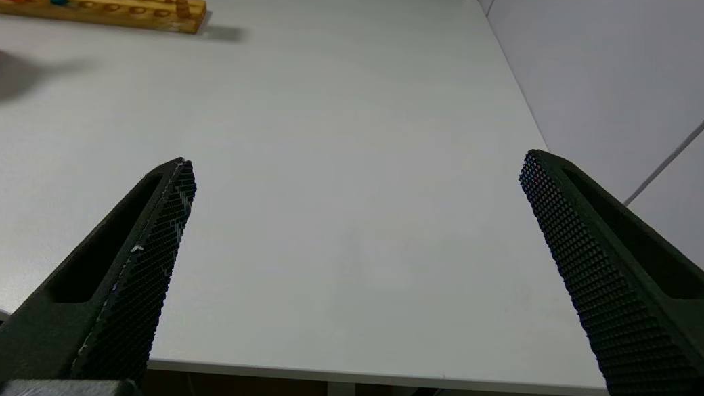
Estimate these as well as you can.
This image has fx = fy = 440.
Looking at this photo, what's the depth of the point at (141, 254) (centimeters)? 8.7 cm
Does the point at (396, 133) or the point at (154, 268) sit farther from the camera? the point at (396, 133)
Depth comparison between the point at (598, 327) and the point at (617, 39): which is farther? the point at (617, 39)
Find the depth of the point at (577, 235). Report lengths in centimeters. 10.1 cm
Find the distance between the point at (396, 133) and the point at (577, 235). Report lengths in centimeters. 34.8 cm
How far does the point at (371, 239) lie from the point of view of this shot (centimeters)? 34.8 cm
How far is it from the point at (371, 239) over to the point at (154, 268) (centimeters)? 26.2 cm
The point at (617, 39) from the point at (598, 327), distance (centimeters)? 36.5 cm
